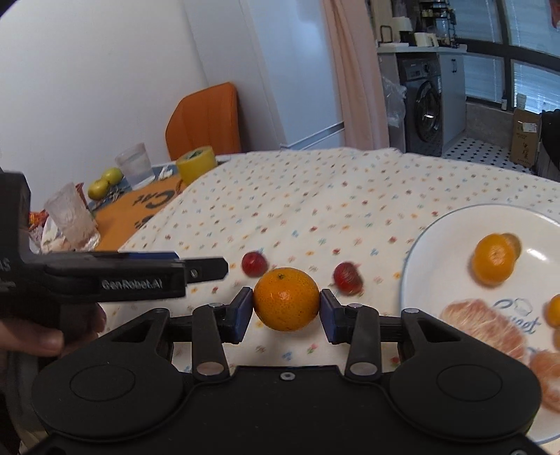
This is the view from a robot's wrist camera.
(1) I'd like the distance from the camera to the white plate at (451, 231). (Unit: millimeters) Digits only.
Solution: 191
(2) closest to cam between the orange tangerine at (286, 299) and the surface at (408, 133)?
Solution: orange tangerine at (286, 299)
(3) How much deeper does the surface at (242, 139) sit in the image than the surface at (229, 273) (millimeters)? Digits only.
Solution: 892
